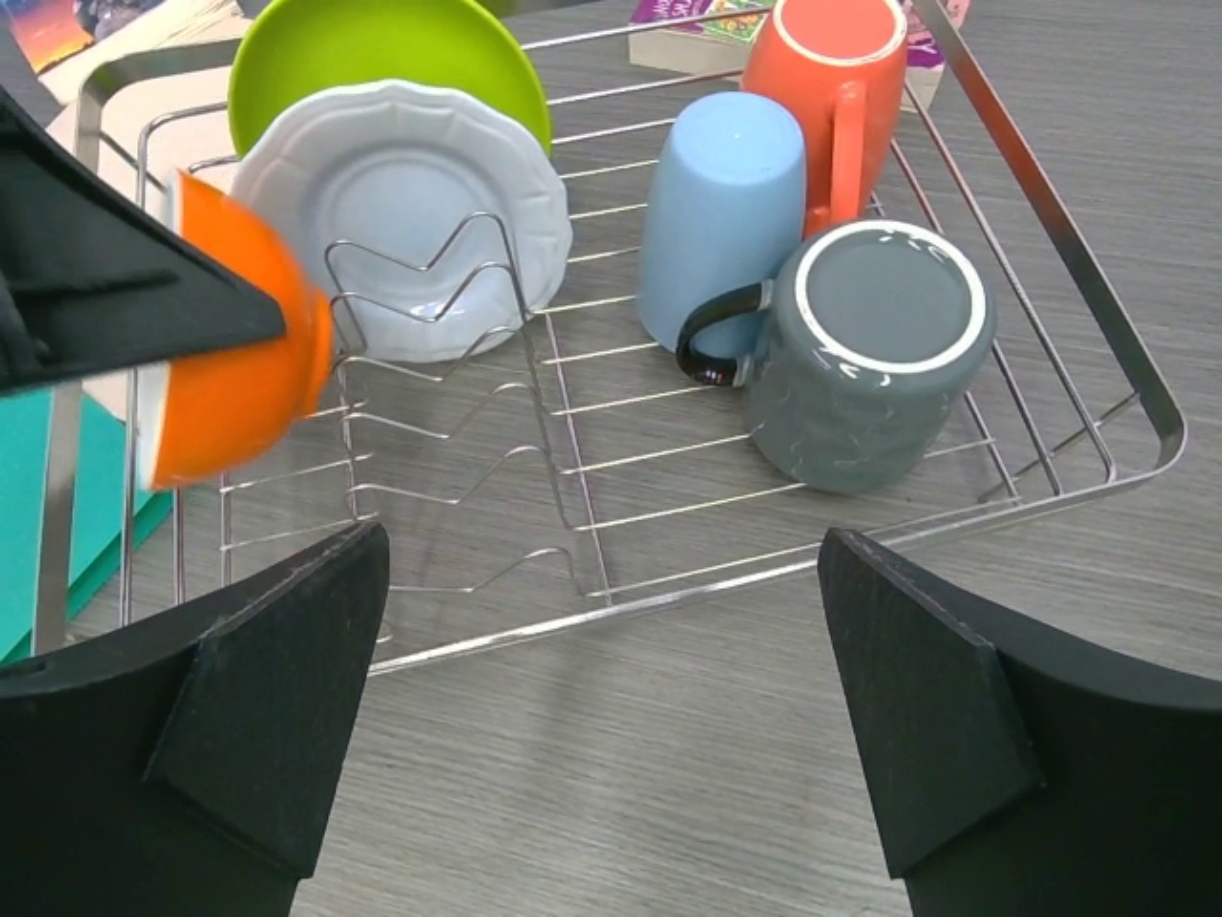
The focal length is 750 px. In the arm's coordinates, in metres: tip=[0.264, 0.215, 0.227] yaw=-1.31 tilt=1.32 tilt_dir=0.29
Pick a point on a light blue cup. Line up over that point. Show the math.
Light blue cup: pixel (722, 211)
Spot straight below the gripper: (659, 698)
Error right in the picture ≈ 0.035 m
Error up in the picture ≈ 0.166 m
Picture right, in the arm's axes = (cos(yaw), sin(yaw)) = (cos(-1.31), sin(-1.31)) = (0.258, -0.966)
Picture up, in the arm's axes = (-sin(yaw), cos(yaw)) = (0.966, 0.258)
Move = error right × picture right + error up × picture up = 0.035 × (0.258, -0.966) + 0.166 × (0.966, 0.258) = (0.169, 0.009) m
New position = tip + move = (0.264, 0.215) + (0.169, 0.009) = (0.433, 0.224) m
Length of the move = √(0.169² + 0.009²) = 0.169 m
Lined up before the move (within 0.02 m)? 0.169 ≥ 0.02, so no
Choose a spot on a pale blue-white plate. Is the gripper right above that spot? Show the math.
Pale blue-white plate: pixel (403, 211)
Spot straight below the gripper: (659, 698)
Error right in the picture ≈ -0.104 m
Error up in the picture ≈ 0.193 m
Picture right, in the arm's axes = (cos(yaw), sin(yaw)) = (cos(-1.31), sin(-1.31)) = (0.258, -0.966)
Picture up, in the arm's axes = (-sin(yaw), cos(yaw)) = (0.966, 0.258)
Move = error right × picture right + error up × picture up = -0.104 × (0.258, -0.966) + 0.193 × (0.966, 0.258) = (0.160, 0.150) m
New position = tip + move = (0.264, 0.215) + (0.160, 0.150) = (0.424, 0.365) m
Length of the move = √(0.160² + 0.150²) = 0.219 m
Lined up (within 0.02 m)? 0.219 ≥ 0.02, so no
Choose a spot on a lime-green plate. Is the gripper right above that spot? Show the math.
Lime-green plate: pixel (382, 58)
Spot straight below the gripper: (659, 698)
Error right in the picture ≈ -0.116 m
Error up in the picture ≈ 0.265 m
Picture right, in the arm's axes = (cos(yaw), sin(yaw)) = (cos(-1.31), sin(-1.31)) = (0.258, -0.966)
Picture up, in the arm's axes = (-sin(yaw), cos(yaw)) = (0.966, 0.258)
Move = error right × picture right + error up × picture up = -0.116 × (0.258, -0.966) + 0.265 × (0.966, 0.258) = (0.226, 0.180) m
New position = tip + move = (0.264, 0.215) + (0.226, 0.180) = (0.490, 0.395) m
Length of the move = √(0.226² + 0.180²) = 0.289 m
Lined up (within 0.02 m)? 0.289 ≥ 0.02, so no
